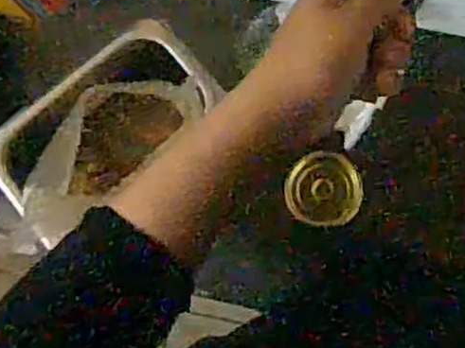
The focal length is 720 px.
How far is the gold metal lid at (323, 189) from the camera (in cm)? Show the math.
Edge pixels: (283, 189), (363, 189)
Actual span ≈ 6.9 cm
Span in the image = 363 - 283 = 80 px
Distance from the camera = focal length · actual span / span in the image = 720 · 6.9 / 80 = 62.1 cm
